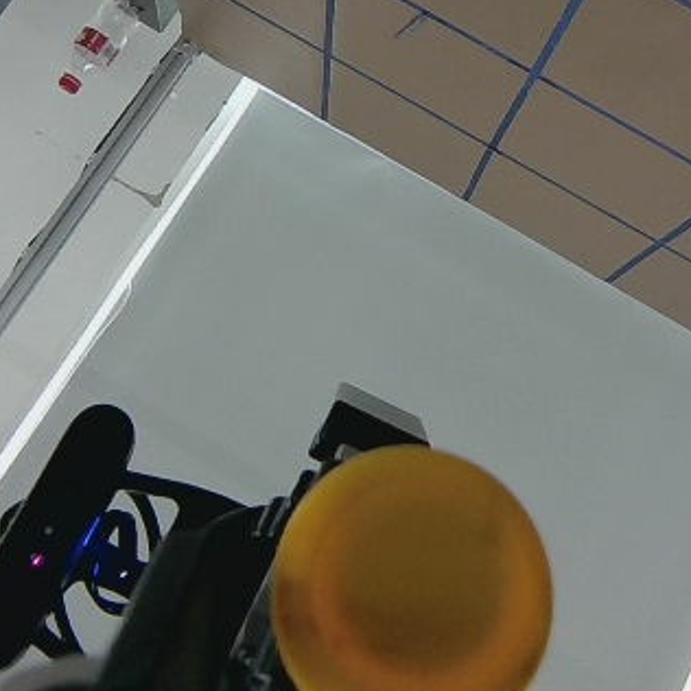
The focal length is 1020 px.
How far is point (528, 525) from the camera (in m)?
0.170
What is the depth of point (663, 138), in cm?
102.9
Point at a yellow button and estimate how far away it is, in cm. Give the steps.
Location: (410, 580)
Edge pixels: (274, 584), (549, 584)
Span in pixels = 549 - 274 = 275 px
True span ≈ 4.5 cm
Depth = focal length * true span / span in pixels = 1020 * 4.5 / 275 = 16.7 cm
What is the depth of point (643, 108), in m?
0.995
